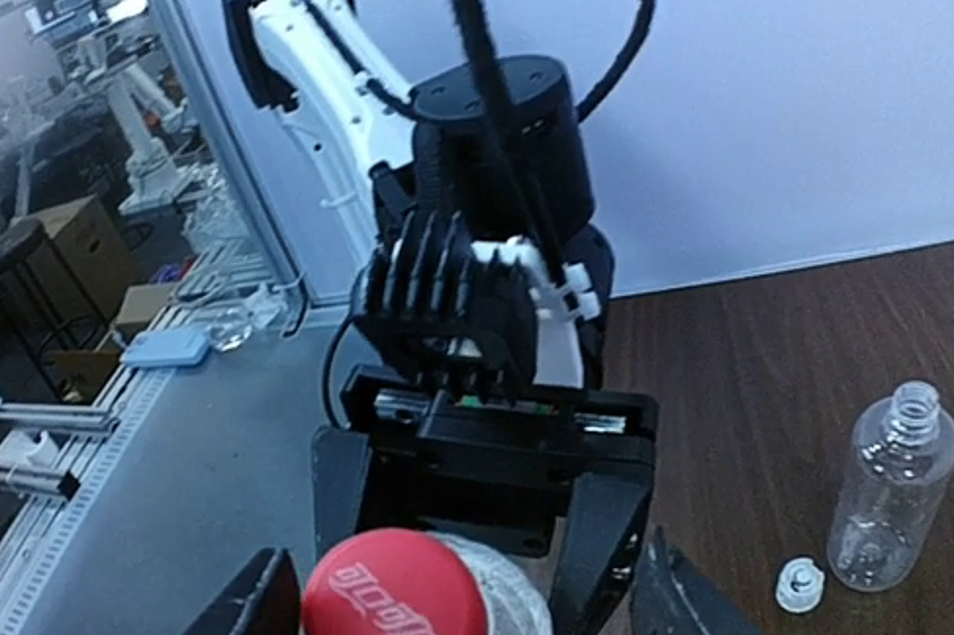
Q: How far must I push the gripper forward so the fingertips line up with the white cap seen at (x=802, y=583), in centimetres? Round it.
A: 17 centimetres
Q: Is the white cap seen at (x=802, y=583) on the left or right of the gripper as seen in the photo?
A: Right
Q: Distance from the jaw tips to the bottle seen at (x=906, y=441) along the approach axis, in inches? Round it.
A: 6 inches
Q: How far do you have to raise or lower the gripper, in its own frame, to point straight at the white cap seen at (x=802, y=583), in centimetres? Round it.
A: 27 centimetres down
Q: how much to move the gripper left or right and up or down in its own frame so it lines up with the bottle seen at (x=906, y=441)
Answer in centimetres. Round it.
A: 24 centimetres to the right / 14 centimetres down
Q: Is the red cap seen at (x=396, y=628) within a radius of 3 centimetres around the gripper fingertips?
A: Yes
